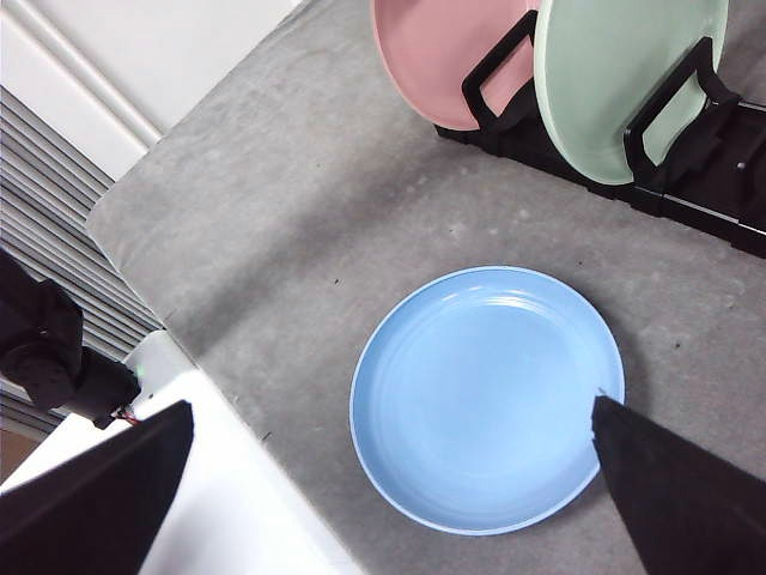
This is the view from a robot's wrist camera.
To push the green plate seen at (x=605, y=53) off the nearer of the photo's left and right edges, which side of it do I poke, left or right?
left
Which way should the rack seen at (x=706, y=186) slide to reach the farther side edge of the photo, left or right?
left
